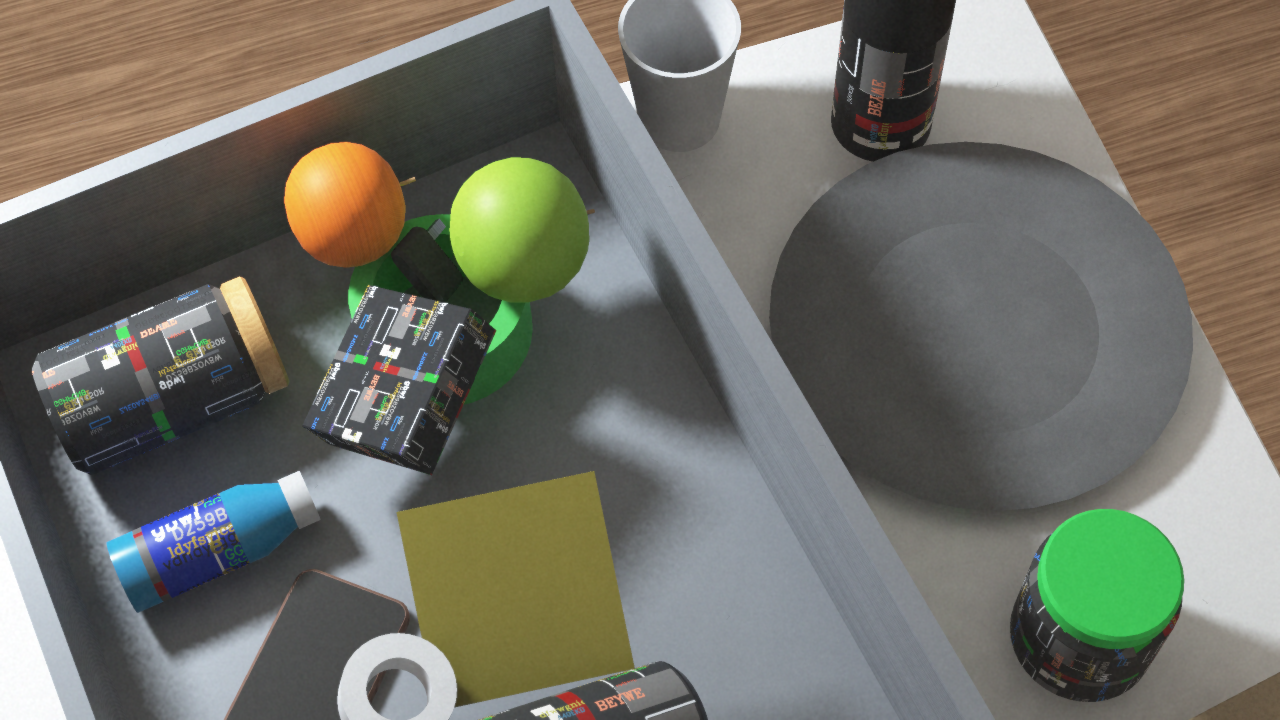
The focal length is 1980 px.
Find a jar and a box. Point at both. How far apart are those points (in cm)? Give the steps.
Jar: at (158, 375), depth ≈ 109.3 cm
Box: at (400, 378), depth ≈ 106.7 cm
Offset in the image plane ≈ 13.7 cm
Depth offset = 109.3 - 106.7 = 2.6 cm
Straight-line distance = √(offset in the image plane² + depth offset²) = √(13.7² + 2.6²) = 13.9 cm
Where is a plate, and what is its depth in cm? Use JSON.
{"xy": [982, 325], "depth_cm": 117.6}
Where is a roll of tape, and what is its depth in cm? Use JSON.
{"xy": [402, 657], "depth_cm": 97.7}
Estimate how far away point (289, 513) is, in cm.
109.5
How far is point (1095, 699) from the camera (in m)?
1.061
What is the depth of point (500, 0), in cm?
215.2
